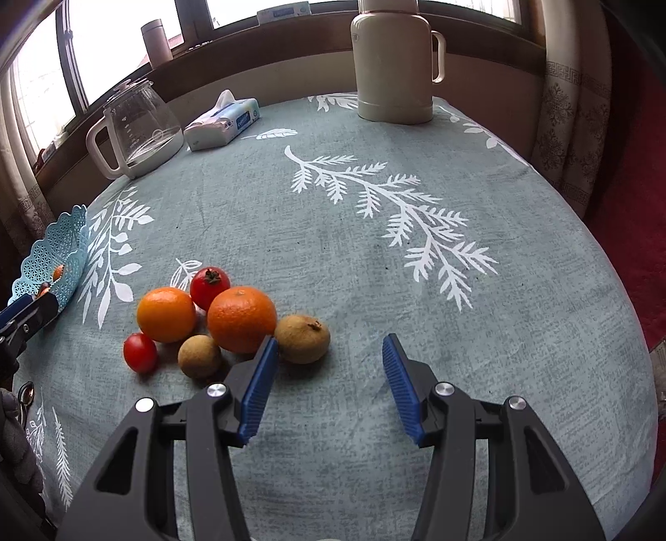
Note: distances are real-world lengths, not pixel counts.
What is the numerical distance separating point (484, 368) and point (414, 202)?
14.0 centimetres

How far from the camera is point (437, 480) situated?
42mm

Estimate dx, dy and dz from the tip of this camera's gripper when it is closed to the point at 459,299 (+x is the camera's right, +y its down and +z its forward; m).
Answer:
(0.077, -0.022, 0.012)

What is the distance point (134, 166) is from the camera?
36.6 cm

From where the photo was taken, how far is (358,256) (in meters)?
0.17

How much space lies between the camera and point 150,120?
1.104ft

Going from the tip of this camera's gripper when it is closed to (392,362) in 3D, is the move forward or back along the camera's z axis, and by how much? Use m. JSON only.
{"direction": "back", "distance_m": 0.028}

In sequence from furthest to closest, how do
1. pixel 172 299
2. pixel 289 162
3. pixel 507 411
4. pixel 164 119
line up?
pixel 164 119 → pixel 289 162 → pixel 172 299 → pixel 507 411

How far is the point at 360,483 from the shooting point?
0.282 feet

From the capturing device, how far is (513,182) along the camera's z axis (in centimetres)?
20.5

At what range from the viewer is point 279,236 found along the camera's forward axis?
0.649ft

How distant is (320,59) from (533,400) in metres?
0.70

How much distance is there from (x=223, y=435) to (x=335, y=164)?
0.842 feet

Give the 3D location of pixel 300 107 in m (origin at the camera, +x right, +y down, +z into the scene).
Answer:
(-0.060, -0.327, 0.421)

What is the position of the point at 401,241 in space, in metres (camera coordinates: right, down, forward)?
(0.050, -0.023, 0.177)

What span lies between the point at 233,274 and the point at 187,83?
644 mm

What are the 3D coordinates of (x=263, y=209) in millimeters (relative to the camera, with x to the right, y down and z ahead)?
(-62, -60, 224)

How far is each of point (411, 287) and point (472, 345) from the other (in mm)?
51

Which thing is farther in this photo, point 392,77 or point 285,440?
point 392,77

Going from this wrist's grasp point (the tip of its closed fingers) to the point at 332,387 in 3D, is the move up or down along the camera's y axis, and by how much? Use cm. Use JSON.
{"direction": "down", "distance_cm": 2.0}

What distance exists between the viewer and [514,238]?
0.535 feet

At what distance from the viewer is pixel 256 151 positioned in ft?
0.99

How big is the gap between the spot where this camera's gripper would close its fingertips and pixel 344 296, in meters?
0.04

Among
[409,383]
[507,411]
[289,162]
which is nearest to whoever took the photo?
[507,411]

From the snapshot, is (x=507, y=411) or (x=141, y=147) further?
(x=141, y=147)

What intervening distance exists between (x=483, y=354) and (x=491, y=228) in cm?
10.8
